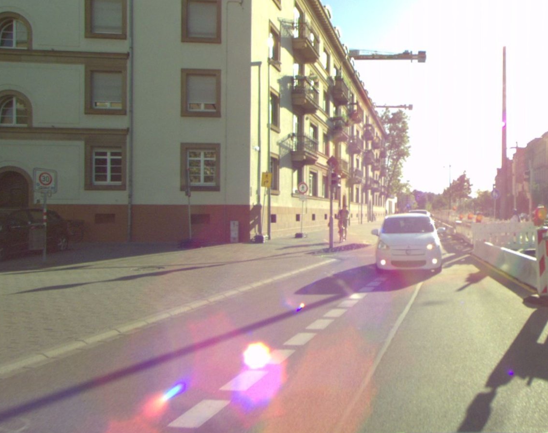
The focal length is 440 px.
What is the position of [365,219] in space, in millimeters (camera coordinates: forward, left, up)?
(51910, -11243, -298)

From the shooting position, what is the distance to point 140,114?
70.8ft

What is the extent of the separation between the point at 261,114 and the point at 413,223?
10.9 meters

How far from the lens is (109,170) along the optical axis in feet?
69.8

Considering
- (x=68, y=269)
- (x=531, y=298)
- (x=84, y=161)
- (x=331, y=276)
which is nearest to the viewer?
(x=531, y=298)

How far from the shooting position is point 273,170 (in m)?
23.2

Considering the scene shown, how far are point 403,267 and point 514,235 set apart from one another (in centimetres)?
532

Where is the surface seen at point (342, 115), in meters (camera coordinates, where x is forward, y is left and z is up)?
(35.37, -5.81, 8.17)

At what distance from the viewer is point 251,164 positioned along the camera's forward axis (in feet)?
65.5

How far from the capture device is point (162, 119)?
20590 mm

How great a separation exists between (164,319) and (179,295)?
2.05 meters

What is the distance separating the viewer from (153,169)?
20663 millimetres

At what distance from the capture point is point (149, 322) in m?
7.69

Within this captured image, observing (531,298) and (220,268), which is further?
(220,268)

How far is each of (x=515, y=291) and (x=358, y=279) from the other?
3.80 metres

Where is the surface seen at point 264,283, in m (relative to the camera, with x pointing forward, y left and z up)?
(10.85, 0.08, -1.56)

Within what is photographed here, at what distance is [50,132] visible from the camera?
2137 centimetres

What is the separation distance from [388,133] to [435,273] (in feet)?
222

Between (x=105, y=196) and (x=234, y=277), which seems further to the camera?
(x=105, y=196)

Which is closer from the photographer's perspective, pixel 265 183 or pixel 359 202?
pixel 265 183

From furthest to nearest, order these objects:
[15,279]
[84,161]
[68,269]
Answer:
[84,161], [68,269], [15,279]

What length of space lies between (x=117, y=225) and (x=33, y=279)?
27.0 feet

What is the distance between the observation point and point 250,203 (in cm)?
1999
